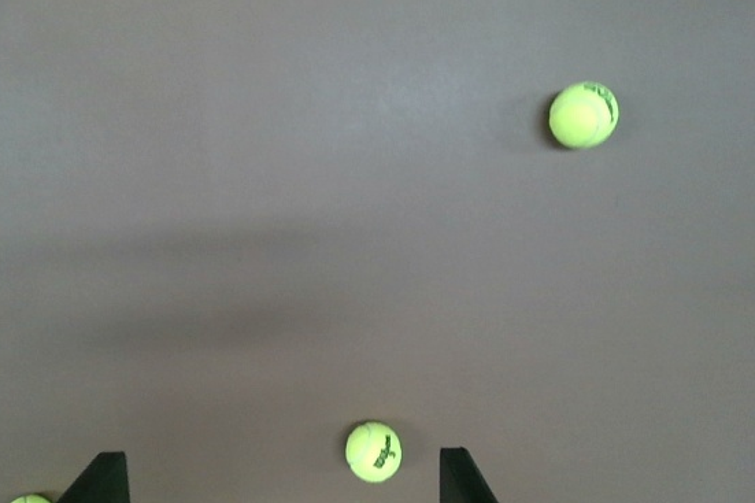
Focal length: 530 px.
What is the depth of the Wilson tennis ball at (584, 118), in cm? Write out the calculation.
True size ≈ 6.6 cm
Edges: (584, 82), (584, 147)
Size in the image = 147 - 82 = 65 px
Depth = focal length * true size / size in the image = 530 * 6.6 / 65 = 53.8 cm
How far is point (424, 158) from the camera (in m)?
0.610
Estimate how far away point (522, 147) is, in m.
0.604
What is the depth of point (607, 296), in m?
0.639
